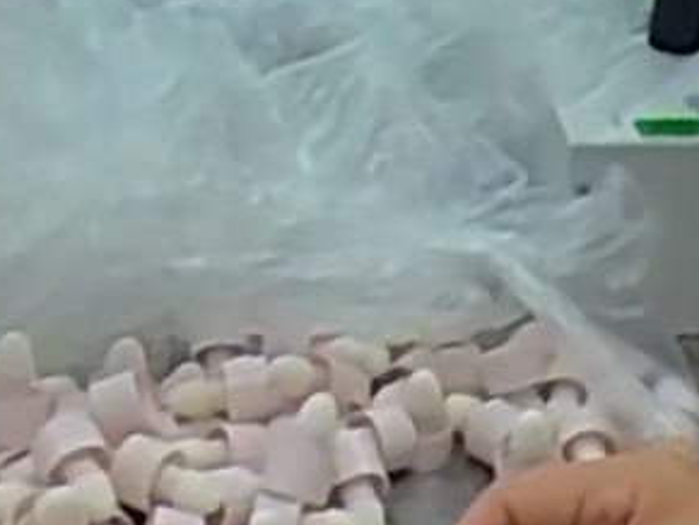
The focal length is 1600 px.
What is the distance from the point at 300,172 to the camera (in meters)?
0.67

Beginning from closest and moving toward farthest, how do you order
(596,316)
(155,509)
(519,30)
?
(155,509)
(596,316)
(519,30)

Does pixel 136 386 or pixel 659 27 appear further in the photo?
pixel 659 27

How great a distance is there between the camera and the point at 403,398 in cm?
66.1

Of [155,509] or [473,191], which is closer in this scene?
[155,509]

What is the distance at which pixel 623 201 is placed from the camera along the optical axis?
679 mm

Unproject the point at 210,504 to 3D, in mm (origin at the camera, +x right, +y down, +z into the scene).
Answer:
(-51, 90, 608)

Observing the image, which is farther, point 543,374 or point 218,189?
point 543,374

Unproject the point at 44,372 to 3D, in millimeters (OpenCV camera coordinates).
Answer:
(-123, 44, 669)

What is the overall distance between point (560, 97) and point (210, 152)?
0.593 feet

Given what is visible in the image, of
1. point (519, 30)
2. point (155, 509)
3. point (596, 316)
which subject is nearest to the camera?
point (155, 509)

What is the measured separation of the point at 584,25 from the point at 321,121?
15.0 centimetres

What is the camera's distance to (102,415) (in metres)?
0.62

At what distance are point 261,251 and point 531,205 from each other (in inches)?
5.06

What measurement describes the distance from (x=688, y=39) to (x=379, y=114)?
0.17 metres

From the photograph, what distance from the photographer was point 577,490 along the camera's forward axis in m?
0.43

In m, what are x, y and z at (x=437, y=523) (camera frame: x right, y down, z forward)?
(0.035, 0.103, 0.633)

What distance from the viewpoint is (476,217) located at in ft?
2.23

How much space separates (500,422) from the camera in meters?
0.65

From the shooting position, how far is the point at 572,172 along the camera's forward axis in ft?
2.28

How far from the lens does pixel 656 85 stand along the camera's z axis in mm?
756

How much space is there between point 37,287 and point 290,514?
12.4cm

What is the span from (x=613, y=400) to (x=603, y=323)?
0.123 ft
